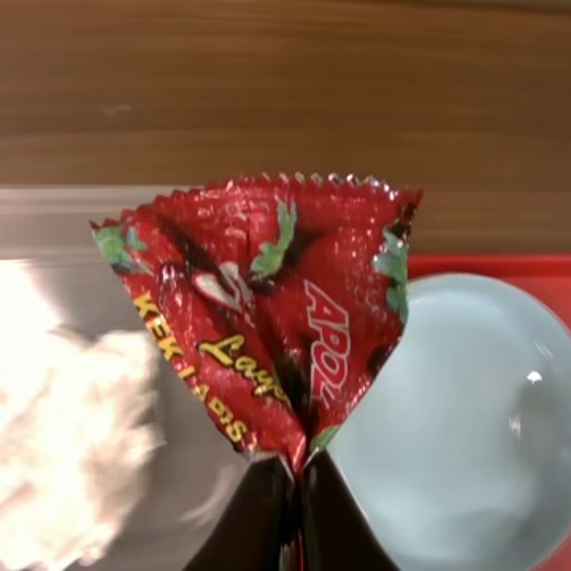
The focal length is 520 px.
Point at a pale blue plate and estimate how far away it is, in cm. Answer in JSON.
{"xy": [467, 444], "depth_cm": 32.4}
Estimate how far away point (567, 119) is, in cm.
37.3
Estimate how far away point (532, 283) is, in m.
0.348
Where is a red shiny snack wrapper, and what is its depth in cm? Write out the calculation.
Pixel: (256, 260)
Opposite edges: (172, 363), (411, 220)
Size in pixels = √((411 − 172)² + (363 − 220)²) = 279 px
Real size ≈ 5.6 cm
Distance from the camera = focal length × real size / size in pixels = 520 × 5.6 / 279 = 10.4 cm
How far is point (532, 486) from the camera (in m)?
0.327
